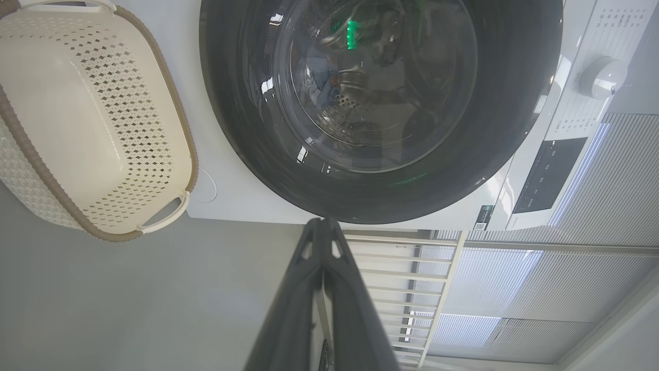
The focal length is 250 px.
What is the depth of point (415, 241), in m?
1.388
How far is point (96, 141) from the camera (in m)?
0.402
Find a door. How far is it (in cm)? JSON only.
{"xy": [247, 155], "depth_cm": 40.7}
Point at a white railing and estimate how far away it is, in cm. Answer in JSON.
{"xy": [411, 279], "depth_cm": 149.6}
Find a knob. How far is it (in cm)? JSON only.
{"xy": [600, 78], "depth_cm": 30.3}
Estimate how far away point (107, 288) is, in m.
0.411
